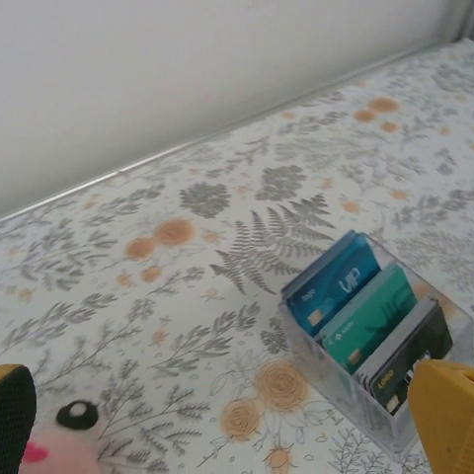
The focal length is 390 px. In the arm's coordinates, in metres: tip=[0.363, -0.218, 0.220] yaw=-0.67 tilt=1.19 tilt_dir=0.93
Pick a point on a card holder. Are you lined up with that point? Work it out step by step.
Card holder: pixel (392, 434)
Going straight down, the gripper lands: below the picture
Offset right in the picture ≈ 0.098 m
Offset up in the picture ≈ 0.039 m
Picture right, in the arm's axes = (cos(yaw), sin(yaw)) = (cos(-0.67), sin(-0.67)) = (0.784, -0.621)
Picture up, in the arm's axes = (-sin(yaw), cos(yaw)) = (0.621, 0.784)
Move = offset right × picture right + offset up × picture up = 0.098 × (0.784, -0.621) + 0.039 × (0.621, 0.784) = (0.101, -0.030) m
Target = tip + move = (0.363, -0.218) + (0.101, -0.030) = (0.464, -0.248) m
Length of the move = √(0.101² + (-0.030)²) = 0.105 m
Lined up (within 0.02 m)? 0.105 ≥ 0.02, so no
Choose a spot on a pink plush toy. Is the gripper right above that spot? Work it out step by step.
Pink plush toy: pixel (56, 449)
Going straight down, the gripper lands: below the picture
Offset right in the picture ≈ -0.108 m
Offset up in the picture ≈ 0.023 m
Picture right, in the arm's axes = (cos(yaw), sin(yaw)) = (cos(-0.67), sin(-0.67)) = (0.784, -0.621)
Picture up, in the arm's axes = (-sin(yaw), cos(yaw)) = (0.621, 0.784)
Move = offset right × picture right + offset up × picture up = -0.108 × (0.784, -0.621) + 0.023 × (0.621, 0.784) = (-0.070, 0.085) m
Target = tip + move = (0.363, -0.218) + (-0.070, 0.085) = (0.293, -0.133) m
Length of the move = √((-0.070)² + 0.085²) = 0.110 m
Lined up (within 0.02 m)? 0.110 ≥ 0.02, so no
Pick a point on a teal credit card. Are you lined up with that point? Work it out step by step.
Teal credit card: pixel (353, 335)
Going straight down, the gripper lands: below the picture
Offset right in the picture ≈ 0.079 m
Offset up in the picture ≈ 0.095 m
Picture right, in the arm's axes = (cos(yaw), sin(yaw)) = (cos(-0.67), sin(-0.67)) = (0.784, -0.621)
Picture up, in the arm's axes = (-sin(yaw), cos(yaw)) = (0.621, 0.784)
Move = offset right × picture right + offset up × picture up = 0.079 × (0.784, -0.621) + 0.095 × (0.621, 0.784) = (0.121, 0.025) m
Target = tip + move = (0.363, -0.218) + (0.121, 0.025) = (0.484, -0.193) m
Length of the move = √(0.121² + 0.025²) = 0.124 m
Lined up (within 0.02 m)? 0.124 ≥ 0.02, so no
